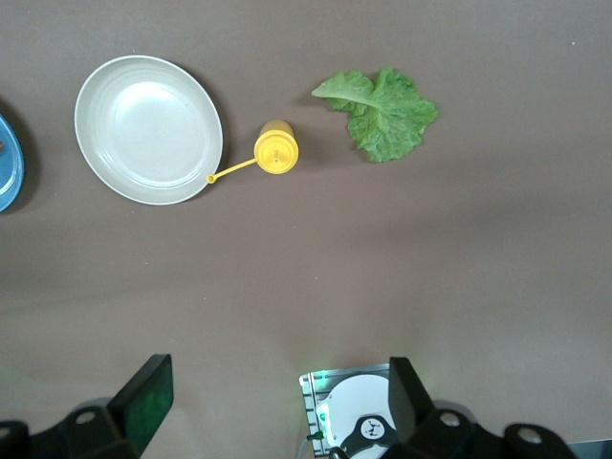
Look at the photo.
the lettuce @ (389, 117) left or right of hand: right
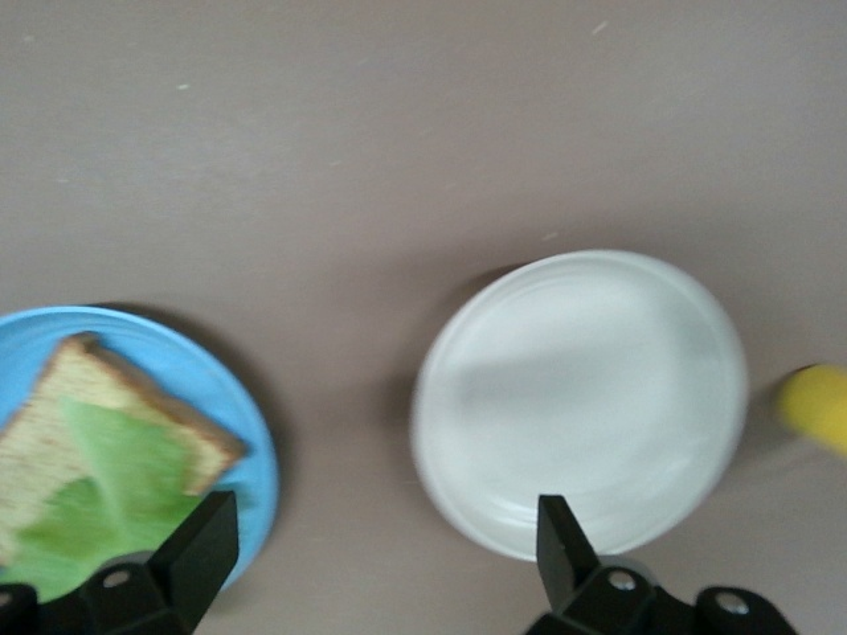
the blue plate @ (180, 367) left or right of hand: left
